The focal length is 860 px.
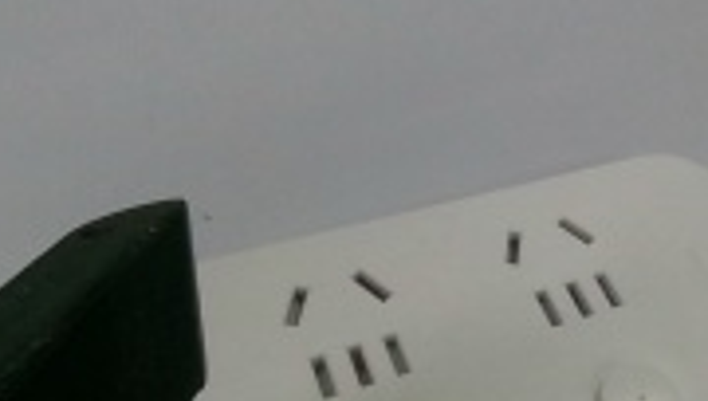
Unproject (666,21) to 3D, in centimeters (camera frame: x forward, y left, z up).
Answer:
(25.5, -9.7, 5.6)

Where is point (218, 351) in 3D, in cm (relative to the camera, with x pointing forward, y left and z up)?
(14.5, 2.2, -2.5)

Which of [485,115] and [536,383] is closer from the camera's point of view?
[536,383]

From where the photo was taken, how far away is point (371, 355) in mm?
145

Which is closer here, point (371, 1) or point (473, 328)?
point (473, 328)

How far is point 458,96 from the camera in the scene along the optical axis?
0.753ft

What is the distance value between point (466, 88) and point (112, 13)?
0.10m

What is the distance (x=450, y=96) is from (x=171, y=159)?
73 millimetres

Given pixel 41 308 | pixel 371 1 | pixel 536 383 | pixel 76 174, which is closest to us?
pixel 41 308

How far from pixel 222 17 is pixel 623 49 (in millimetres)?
116

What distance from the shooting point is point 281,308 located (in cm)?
15.0

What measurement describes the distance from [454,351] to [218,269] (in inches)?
1.73

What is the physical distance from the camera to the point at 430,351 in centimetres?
14.6

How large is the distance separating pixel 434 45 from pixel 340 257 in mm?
104

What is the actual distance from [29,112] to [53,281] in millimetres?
150

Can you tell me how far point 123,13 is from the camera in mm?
244

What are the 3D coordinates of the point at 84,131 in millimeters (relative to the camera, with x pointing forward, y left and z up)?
(217, 64, 17)

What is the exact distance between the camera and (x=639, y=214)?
16.6 centimetres

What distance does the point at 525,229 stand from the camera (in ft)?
0.54

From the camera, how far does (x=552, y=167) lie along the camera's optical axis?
8.48 inches

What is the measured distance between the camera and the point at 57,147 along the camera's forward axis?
0.698 feet

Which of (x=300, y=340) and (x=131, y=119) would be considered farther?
(x=131, y=119)

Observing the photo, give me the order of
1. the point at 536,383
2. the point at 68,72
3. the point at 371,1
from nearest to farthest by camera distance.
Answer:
the point at 536,383 < the point at 68,72 < the point at 371,1
